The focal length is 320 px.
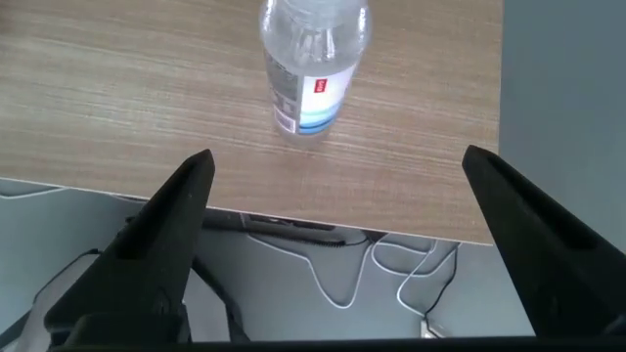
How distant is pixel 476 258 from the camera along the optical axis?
104.4 cm

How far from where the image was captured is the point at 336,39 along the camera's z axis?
0.14 metres

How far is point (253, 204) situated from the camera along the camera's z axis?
30.4 centimetres

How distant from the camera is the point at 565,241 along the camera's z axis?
2.99 inches

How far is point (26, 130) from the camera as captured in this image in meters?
0.29

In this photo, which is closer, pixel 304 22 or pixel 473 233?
pixel 304 22

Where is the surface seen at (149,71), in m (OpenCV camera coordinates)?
(-0.160, -0.100, 0.313)

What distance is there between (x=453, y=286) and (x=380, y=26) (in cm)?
93.2

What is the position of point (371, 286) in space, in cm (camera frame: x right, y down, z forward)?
(18.5, 35.8, 100.2)

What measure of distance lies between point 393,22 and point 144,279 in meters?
0.36

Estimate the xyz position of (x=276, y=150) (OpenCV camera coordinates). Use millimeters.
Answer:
(-35, -23, 314)

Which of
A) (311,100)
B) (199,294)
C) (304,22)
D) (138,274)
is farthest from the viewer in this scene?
(199,294)

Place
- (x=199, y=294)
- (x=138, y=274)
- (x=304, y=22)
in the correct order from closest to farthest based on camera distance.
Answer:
1. (x=138, y=274)
2. (x=304, y=22)
3. (x=199, y=294)

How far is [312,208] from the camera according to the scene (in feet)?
1.01

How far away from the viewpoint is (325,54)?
5.89 inches

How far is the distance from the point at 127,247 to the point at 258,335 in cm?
101.5

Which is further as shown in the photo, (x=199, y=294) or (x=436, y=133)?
(x=199, y=294)

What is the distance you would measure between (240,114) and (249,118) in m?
0.01

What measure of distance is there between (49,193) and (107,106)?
0.90 metres

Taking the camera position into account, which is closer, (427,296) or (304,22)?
(304,22)

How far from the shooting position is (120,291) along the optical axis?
67 millimetres

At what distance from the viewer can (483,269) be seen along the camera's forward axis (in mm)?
1039

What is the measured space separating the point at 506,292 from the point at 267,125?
1081mm
